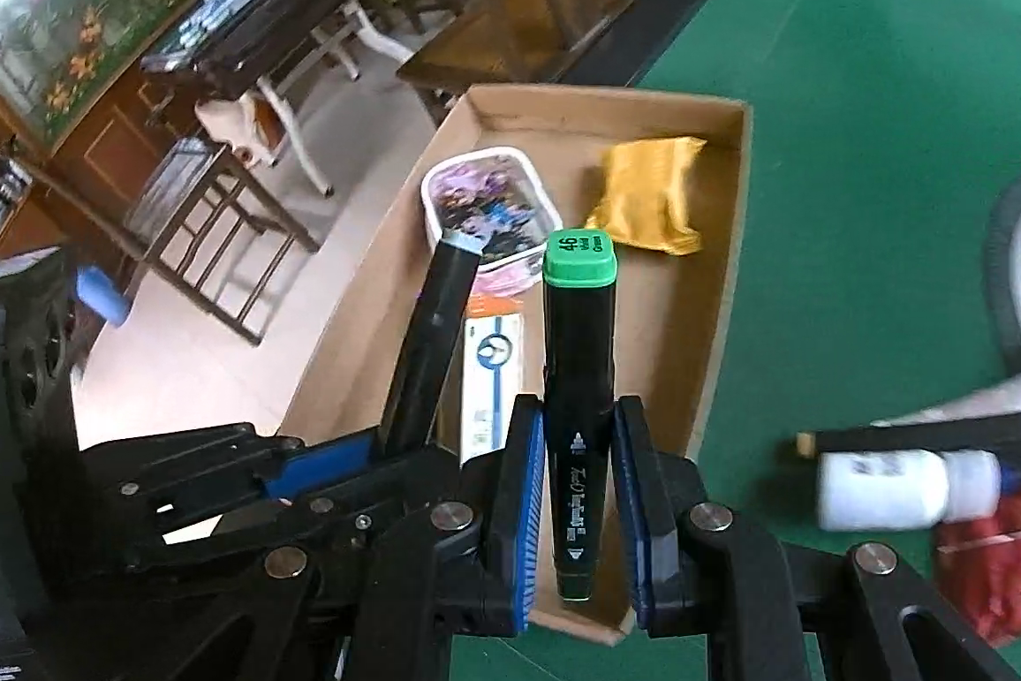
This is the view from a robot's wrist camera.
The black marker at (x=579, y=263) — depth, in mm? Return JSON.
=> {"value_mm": 108}
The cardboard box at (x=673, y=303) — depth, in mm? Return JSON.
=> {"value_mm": 287}
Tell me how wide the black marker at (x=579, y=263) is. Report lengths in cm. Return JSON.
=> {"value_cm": 1.5}
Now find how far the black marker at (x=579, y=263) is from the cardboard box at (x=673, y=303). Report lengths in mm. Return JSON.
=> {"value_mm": 188}
